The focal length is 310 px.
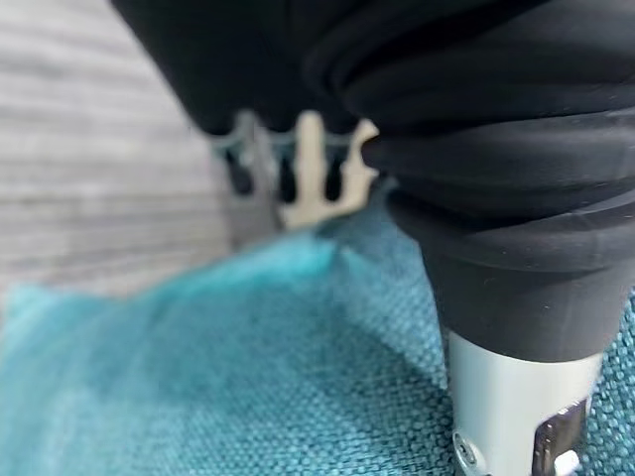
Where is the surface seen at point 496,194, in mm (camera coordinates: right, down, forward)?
(30, -11, 55)

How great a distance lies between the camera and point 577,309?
5.7cm

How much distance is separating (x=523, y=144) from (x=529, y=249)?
0.058 ft

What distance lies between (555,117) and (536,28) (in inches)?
0.55

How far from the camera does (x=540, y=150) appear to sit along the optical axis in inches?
1.95

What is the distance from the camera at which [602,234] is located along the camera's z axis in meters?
0.052

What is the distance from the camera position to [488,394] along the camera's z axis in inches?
2.70

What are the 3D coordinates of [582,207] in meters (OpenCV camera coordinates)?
(0.045, -0.008, 0.054)

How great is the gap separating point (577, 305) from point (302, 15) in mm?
78

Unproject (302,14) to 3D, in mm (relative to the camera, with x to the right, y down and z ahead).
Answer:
(-5, -49, 64)

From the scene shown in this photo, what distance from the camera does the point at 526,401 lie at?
65mm

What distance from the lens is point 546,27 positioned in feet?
0.141

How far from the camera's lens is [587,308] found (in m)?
0.057

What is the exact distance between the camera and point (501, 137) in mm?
52

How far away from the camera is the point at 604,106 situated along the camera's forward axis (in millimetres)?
48

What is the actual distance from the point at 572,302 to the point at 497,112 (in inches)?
1.44
